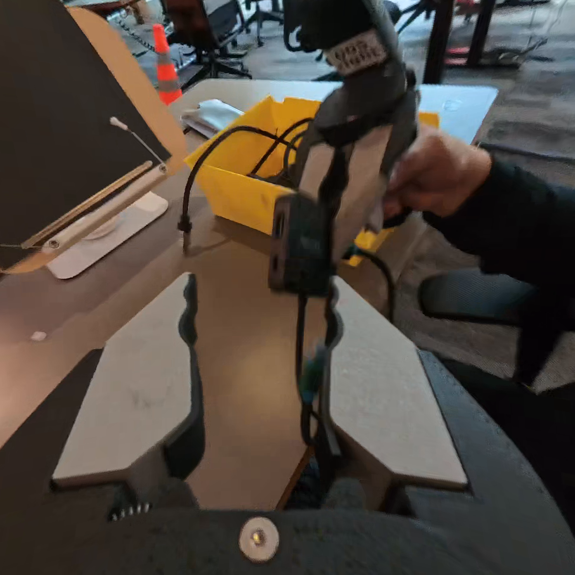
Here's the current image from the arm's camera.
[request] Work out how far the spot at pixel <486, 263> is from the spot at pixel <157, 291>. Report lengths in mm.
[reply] Approx. 413 mm
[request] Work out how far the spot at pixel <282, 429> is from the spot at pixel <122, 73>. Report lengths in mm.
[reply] Approx. 536 mm
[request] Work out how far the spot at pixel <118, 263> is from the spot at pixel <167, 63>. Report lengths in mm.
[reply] Approx. 1800 mm
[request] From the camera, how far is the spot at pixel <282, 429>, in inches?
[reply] Approx. 12.6 in
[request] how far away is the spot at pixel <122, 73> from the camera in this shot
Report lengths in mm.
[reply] Approx. 488 mm
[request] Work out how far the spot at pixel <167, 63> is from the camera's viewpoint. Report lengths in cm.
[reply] Approx. 183.9 cm
